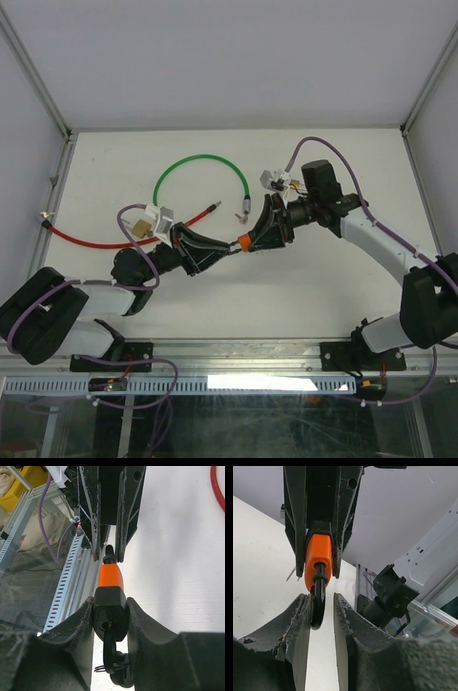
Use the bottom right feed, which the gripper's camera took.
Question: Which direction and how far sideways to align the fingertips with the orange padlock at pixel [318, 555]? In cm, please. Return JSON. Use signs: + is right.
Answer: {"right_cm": -0.2}

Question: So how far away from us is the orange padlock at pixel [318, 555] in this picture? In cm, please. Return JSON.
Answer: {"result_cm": 15.9}

